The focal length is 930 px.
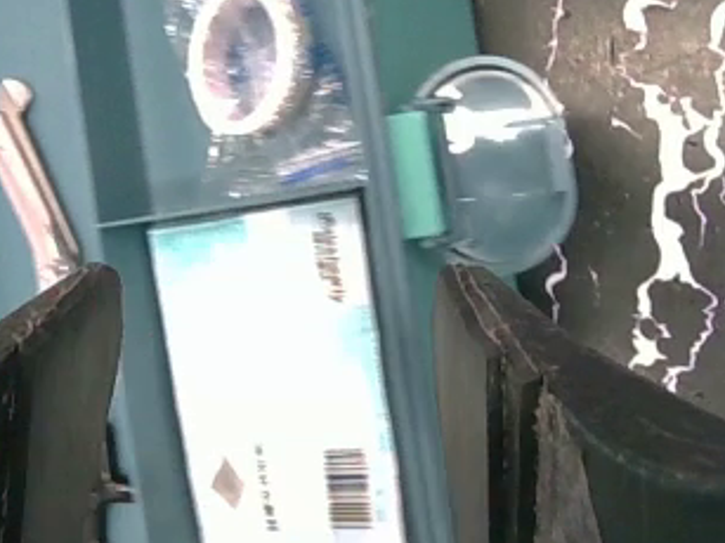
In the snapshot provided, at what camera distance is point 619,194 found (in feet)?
0.99

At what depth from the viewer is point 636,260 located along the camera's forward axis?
0.30 m

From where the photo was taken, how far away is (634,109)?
297 mm

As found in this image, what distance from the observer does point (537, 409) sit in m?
0.09

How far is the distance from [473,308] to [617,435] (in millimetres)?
42

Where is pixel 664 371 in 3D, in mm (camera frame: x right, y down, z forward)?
(97, 32, 306)

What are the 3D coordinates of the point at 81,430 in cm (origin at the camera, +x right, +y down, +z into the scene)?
(-3.7, 2.1, 12.2)

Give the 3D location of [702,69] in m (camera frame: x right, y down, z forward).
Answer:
(0.106, -0.063, 0.288)

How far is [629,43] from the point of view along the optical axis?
295 mm

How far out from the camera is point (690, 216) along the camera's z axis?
29.6cm

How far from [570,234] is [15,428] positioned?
0.24 metres

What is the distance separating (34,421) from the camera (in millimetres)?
101

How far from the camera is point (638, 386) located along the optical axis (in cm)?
9.6

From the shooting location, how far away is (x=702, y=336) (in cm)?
30.0

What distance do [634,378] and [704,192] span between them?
0.21m
